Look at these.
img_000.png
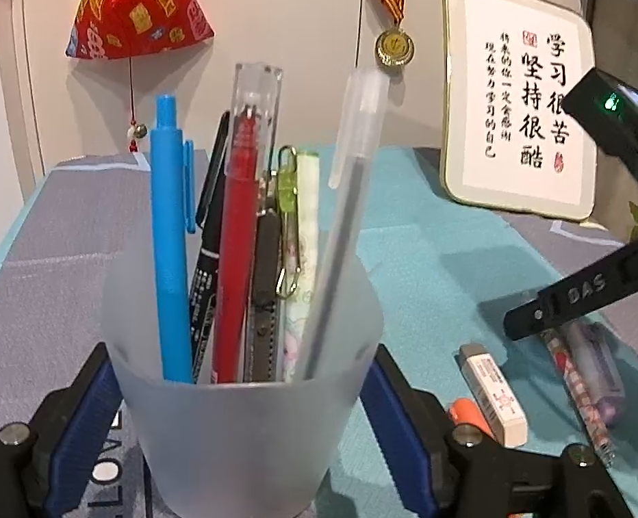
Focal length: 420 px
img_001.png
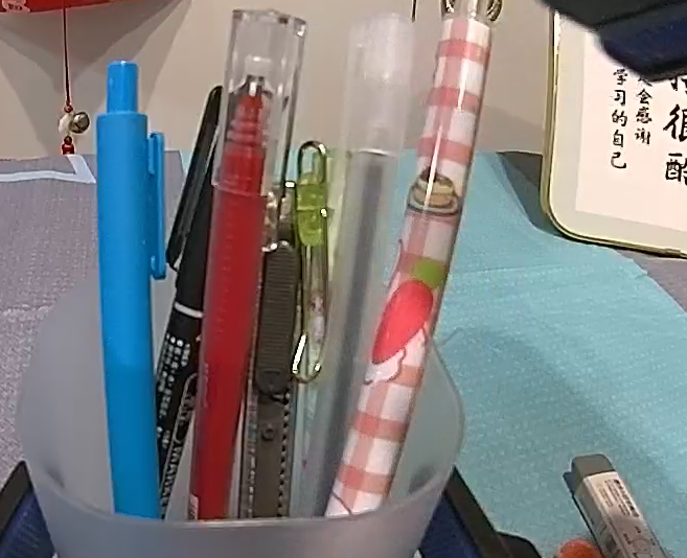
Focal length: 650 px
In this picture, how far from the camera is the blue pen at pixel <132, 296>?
I'd say 11.2 cm.

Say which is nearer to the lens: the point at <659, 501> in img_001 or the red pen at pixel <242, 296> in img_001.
the red pen at pixel <242, 296> in img_001

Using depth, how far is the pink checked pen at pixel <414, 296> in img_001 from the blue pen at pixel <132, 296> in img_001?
5.0 cm

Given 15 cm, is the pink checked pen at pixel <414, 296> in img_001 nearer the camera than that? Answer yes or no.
Yes.

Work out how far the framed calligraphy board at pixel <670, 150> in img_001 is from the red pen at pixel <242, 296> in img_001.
I'd say 37.1 cm.

